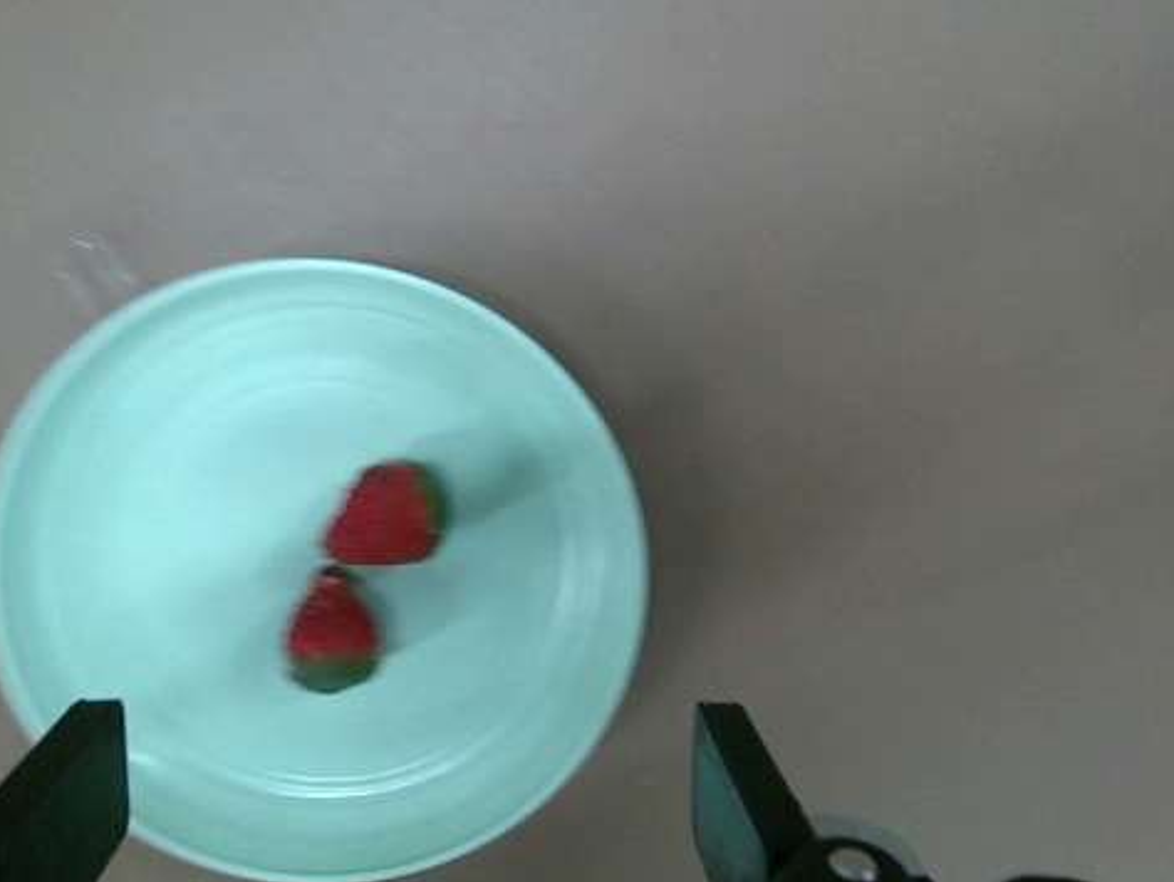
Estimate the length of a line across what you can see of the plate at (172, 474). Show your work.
True span ≈ 19.9 cm
Opposite edges: (78, 343), (551, 794)
Span in pixels = √((551 - 78)² + (794 - 343)²) = 654 px
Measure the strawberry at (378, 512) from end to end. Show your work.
True span ≈ 3.2 cm
Opposite edges: (340, 512), (447, 512)
Span in pixels = 447 - 340 = 107 px
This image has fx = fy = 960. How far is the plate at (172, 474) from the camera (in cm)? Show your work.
Depth = focal length × true span / span in pixels = 960 × 19.9 / 654 = 29.2 cm
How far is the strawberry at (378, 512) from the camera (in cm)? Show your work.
Depth = focal length × true span / span in pixels = 960 × 3.2 / 107 = 28.7 cm
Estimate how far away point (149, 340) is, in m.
0.285
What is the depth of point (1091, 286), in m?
0.305
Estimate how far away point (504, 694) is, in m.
0.311
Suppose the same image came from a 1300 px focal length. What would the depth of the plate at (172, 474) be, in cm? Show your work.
Depth = focal length × true span / span in pixels = 1300 × 19.9 / 654 = 39.6 cm
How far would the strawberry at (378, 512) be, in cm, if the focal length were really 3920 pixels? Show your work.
Depth = focal length × true span / span in pixels = 3920 × 3.2 / 107 = 117.2 cm
